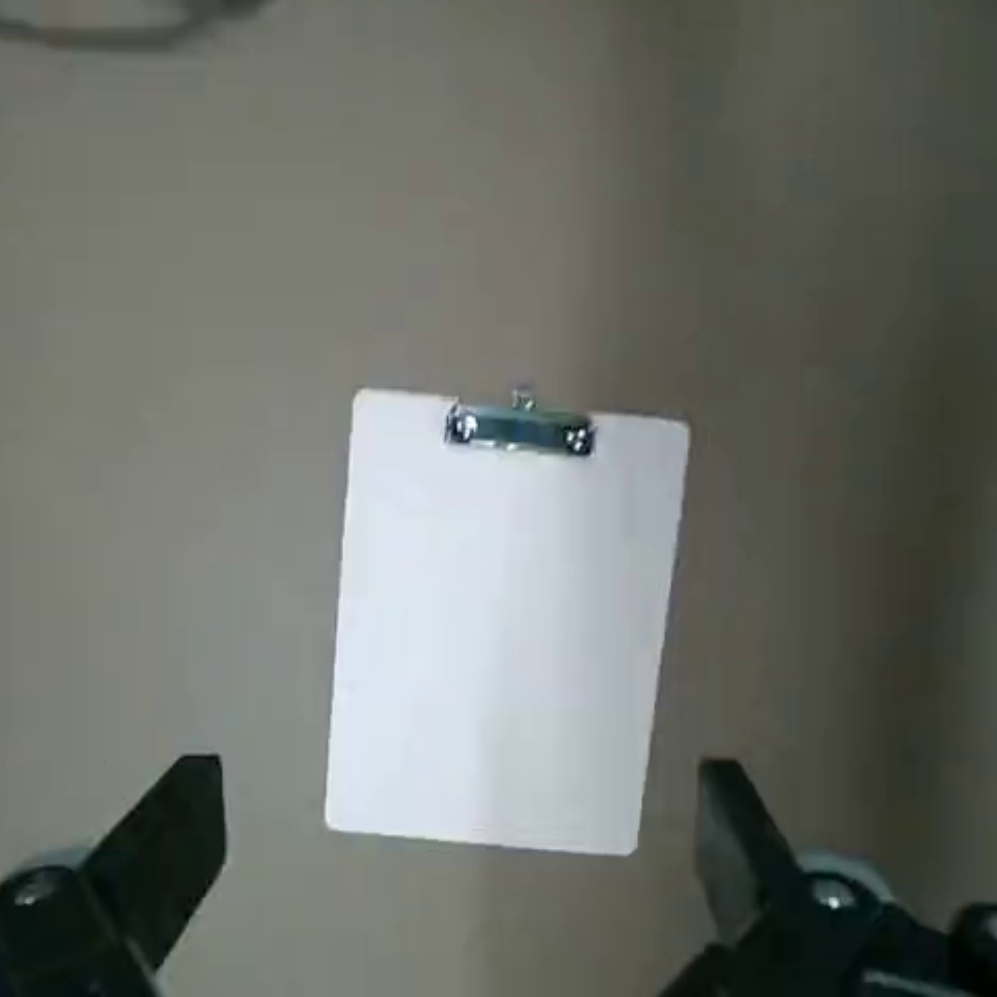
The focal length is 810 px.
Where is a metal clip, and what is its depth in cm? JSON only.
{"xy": [507, 426], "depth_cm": 52.8}
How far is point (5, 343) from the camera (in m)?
0.519
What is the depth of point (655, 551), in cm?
54.2
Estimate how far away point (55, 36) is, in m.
0.496
